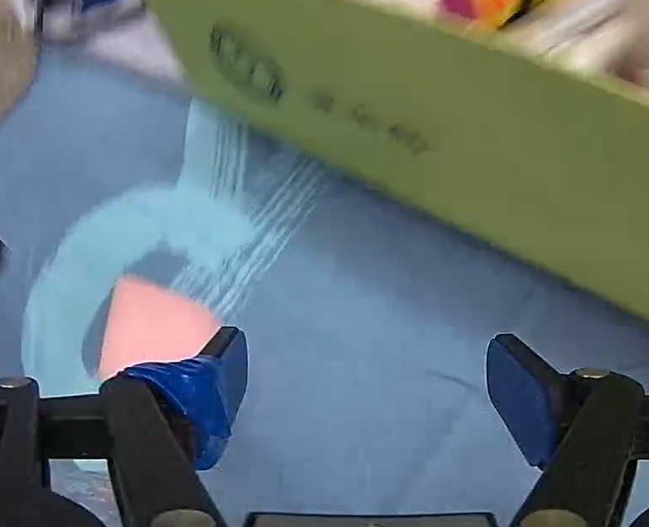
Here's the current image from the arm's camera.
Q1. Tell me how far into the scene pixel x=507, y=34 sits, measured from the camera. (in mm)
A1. 193 millimeters

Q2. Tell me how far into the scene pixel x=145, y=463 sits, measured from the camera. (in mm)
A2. 72 millimeters

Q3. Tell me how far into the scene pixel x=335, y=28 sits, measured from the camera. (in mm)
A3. 162 millimeters

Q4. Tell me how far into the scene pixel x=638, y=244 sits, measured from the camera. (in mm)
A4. 151 millimeters

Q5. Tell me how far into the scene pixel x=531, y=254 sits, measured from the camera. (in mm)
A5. 195 millimeters

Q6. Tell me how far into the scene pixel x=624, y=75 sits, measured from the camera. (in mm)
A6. 179 millimeters

